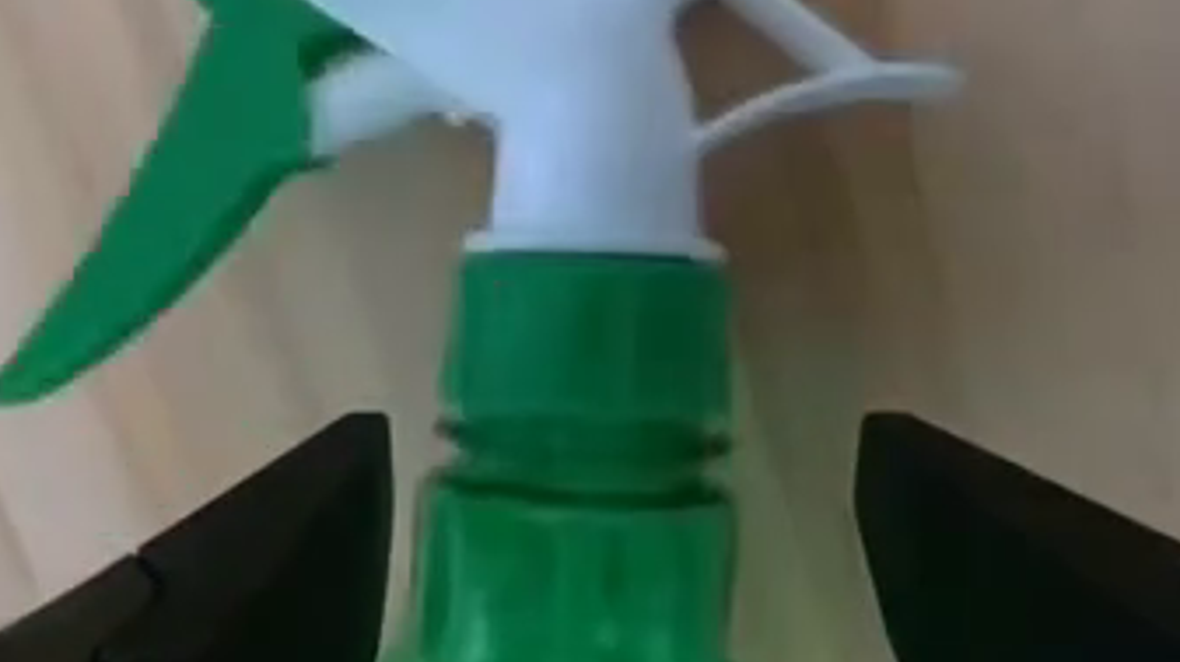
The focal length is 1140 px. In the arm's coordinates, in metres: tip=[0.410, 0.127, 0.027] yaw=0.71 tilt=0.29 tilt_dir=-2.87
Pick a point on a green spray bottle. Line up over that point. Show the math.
Green spray bottle: at (575, 618)
Where the gripper would land: (635, 474)
Error right in the picture ≈ -0.004 m
Error up in the picture ≈ -0.012 m
Picture right, in the arm's axes = (cos(yaw), sin(yaw)) = (cos(0.71), sin(0.71)) = (0.758, 0.652)
Picture up, in the arm's axes = (-sin(yaw), cos(yaw)) = (-0.652, 0.758)
Move = error right × picture right + error up × picture up = -0.004 × (0.758, 0.652) + (-0.012) × (-0.652, 0.758) = (0.005, -0.012) m
Target = tip + move = (0.410, 0.127) + (0.005, -0.012) = (0.415, 0.115) m
Distance to move = √(0.005² + (-0.012)²) = 0.013 m
Lined up to begin with (within 0.02 m)? 0.013 < 0.02, so yes
